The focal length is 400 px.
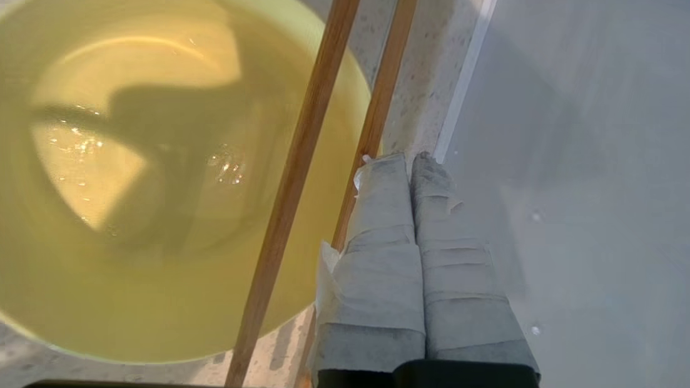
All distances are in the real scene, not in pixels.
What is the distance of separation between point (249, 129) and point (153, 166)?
0.038m

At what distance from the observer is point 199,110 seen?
155 millimetres

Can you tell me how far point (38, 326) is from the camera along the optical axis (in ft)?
0.381

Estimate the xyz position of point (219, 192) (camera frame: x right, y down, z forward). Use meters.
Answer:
(-0.051, -0.001, 0.167)

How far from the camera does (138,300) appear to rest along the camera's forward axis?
0.148m

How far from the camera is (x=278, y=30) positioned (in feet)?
0.464

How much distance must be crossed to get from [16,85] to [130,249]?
0.210 ft

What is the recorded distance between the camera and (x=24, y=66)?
0.118m

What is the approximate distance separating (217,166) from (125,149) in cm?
3.2

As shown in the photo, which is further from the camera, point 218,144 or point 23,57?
point 218,144

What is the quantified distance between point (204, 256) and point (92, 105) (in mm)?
68

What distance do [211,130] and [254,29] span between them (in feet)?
0.139

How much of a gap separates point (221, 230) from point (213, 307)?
3.1 cm

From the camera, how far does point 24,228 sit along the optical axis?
4.97 inches

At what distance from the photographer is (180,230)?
6.42 inches

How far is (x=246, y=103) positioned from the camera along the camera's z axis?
0.524 ft

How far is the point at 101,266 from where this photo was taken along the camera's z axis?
14.6 centimetres

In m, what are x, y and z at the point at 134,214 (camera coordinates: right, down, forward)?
(-0.078, 0.008, 0.154)

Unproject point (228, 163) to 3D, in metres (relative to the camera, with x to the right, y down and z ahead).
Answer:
(-0.047, -0.012, 0.166)
